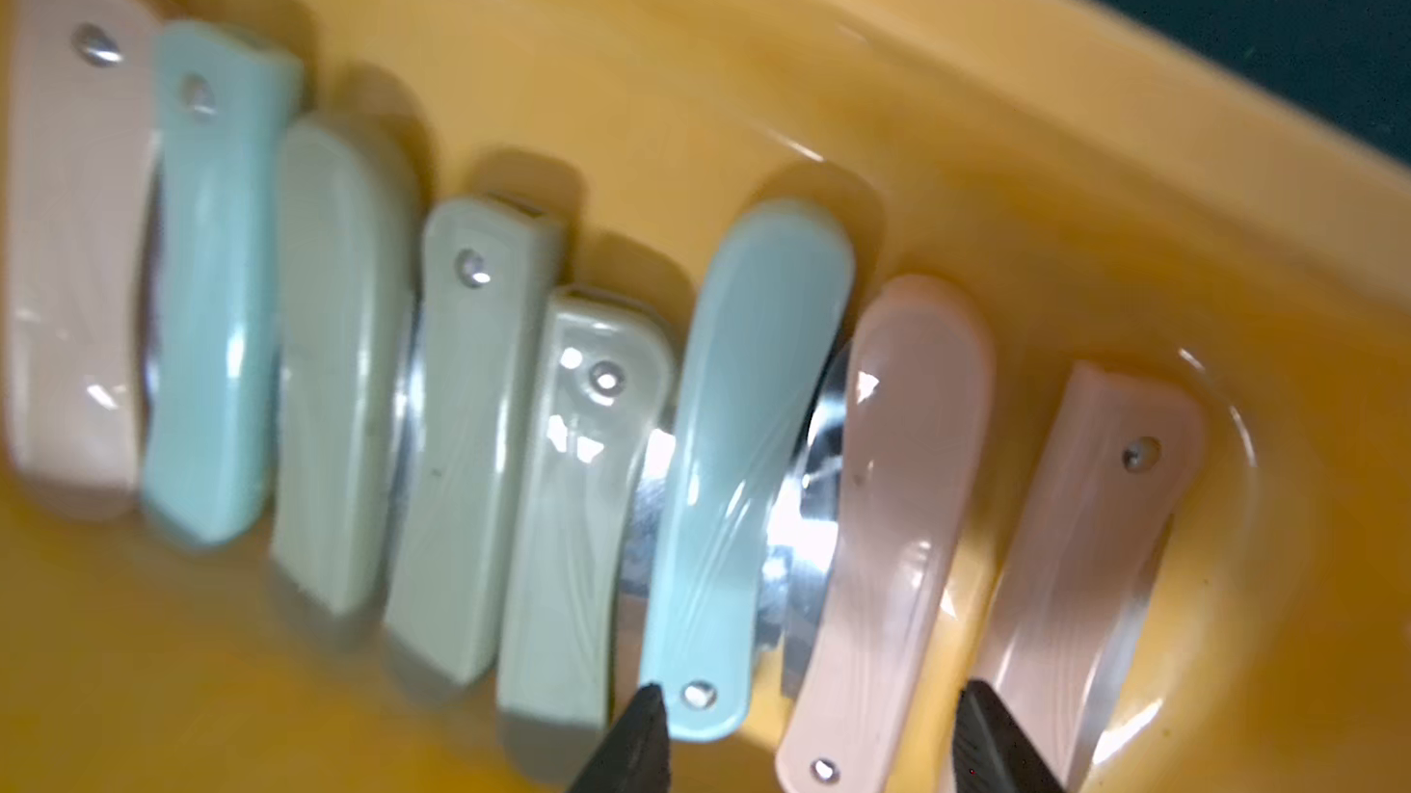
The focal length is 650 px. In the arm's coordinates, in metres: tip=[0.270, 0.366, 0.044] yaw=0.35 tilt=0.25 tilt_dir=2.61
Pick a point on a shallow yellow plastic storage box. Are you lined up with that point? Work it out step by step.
Shallow yellow plastic storage box: at (629, 15)
Spot straight below the gripper: (804, 641)
Offset right in the image ≈ -0.028 m
Offset up in the image ≈ 0.094 m
Image right, in the arm's axes = (cos(yaw), sin(yaw)) = (cos(0.35), sin(0.35)) = (0.939, 0.343)
Image up, in the arm's axes = (-sin(yaw), cos(yaw)) = (-0.343, 0.939)
Move = offset right * image right + offset up * image up = -0.028 * (0.939, 0.343) + 0.094 * (-0.343, 0.939) = (-0.059, 0.079) m
Target = tip + move = (0.270, 0.366) + (-0.059, 0.079) = (0.211, 0.445) m
Distance to move = sqrt((-0.059)^2 + 0.079^2) = 0.099 m
Lined up (within 0.02 m)? 0.099 >= 0.02, so no
